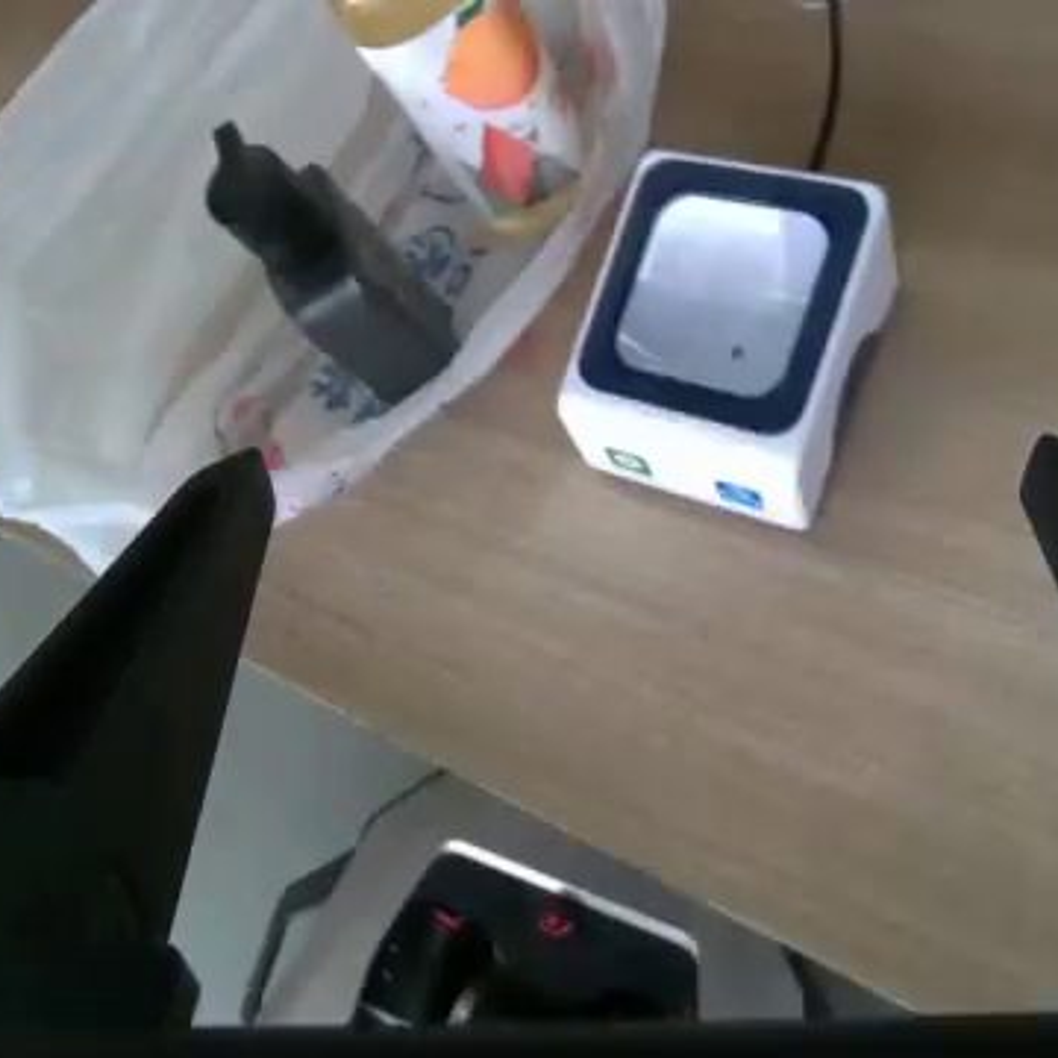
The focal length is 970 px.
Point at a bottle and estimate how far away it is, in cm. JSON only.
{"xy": [368, 312], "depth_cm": 36.0}
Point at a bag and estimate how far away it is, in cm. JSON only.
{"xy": [139, 368], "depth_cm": 46.1}
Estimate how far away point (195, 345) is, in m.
0.473
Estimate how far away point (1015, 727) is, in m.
0.325
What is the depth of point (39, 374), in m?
0.407
